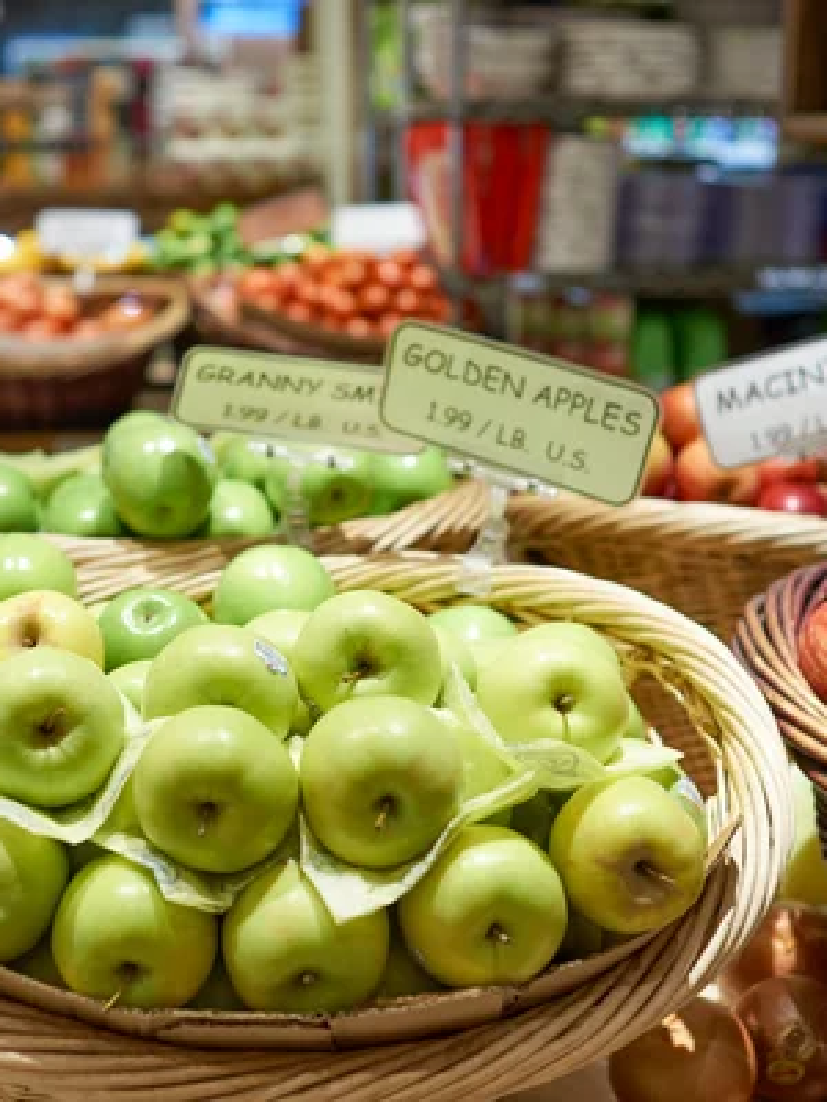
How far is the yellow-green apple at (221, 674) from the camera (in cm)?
100.0
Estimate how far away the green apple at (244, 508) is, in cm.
169.0
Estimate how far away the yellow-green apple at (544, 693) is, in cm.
105.2
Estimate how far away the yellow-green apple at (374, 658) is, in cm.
103.2
